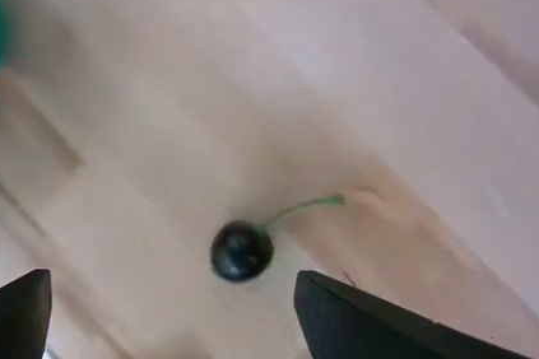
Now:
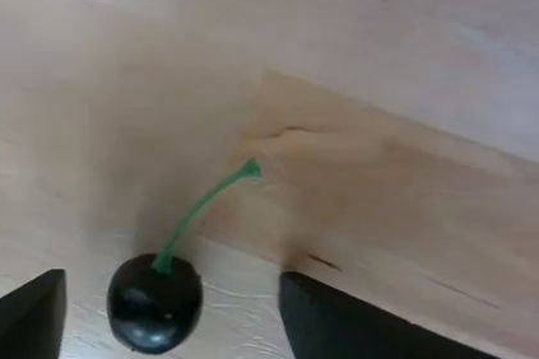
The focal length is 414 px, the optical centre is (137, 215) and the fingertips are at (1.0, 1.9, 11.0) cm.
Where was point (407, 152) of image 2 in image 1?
[427, 234]
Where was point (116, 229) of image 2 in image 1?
[240, 202]
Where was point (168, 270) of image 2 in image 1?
[261, 235]
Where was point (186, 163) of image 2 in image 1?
[302, 181]
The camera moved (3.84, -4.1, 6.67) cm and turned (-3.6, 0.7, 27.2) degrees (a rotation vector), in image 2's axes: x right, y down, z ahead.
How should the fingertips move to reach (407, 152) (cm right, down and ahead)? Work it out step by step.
Match in image 1: (427, 234)
Lens distortion: small
With the camera's turn undone = (427, 234) rotated by (3.6, -0.7, -27.2) degrees = (393, 75)
Shift in y = 75 - 152 = -77 px
Pixels from centre = 75 - 215 = -140 px
Depth = (focal length · move down - pixels from centre · move ahead) / shift = (414 · (-4.1) - (-140) · 6.67) / (-77) = (-1697.4 - (-933.8)) / (-77) = -763.6 / (-77) = 9.9 cm
Right of the camera = (x - centre x) · depth / focal length = (407 - 137) · 9.9 / 414 = 6.5 cm
Down from the camera = (y - centre y) · depth / focal length = (152 - 215) · 9.9 / 414 = -1.5 cm
From the fingertips = (right, down, depth) - fingertips = (6.5, -1.5, 9.9) - (1.0, 1.9, 11.0) = (5.5, -3.4, -1.1) cm
Between the fingers? no
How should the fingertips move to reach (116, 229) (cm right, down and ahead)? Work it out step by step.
Match in image 1: (240, 202)
Lens distortion: small
With the camera's turn undone = (240, 202) rotated by (3.6, -0.7, -27.2) degrees = (212, 132)
Shift in y = 132 - 229 = -97 px
Pixels from centre = 132 - 215 = -83 px
Depth = (focal length · move down - pixels from centre · move ahead) / shift = (414 · (-4.1) - (-83) · 6.67) / (-97) = (-1697.4 - (-553.61)) / (-97) = -1143.79 / (-97) = 11.8 cm
Right of the camera = (x - centre x) · depth / focal length = (116 - 137) · 11.8 / 414 = -0.6 cm
Down from the camera = (y - centre y) · depth / focal length = (229 - 215) · 11.8 / 414 = 0.4 cm
From the fingertips = (right, down, depth) - fingertips = (-0.6, 0.4, 11.8) - (1.0, 1.9, 11.0) = (-1.6, -1.5, 0.8) cm
Between the fingers? maybe
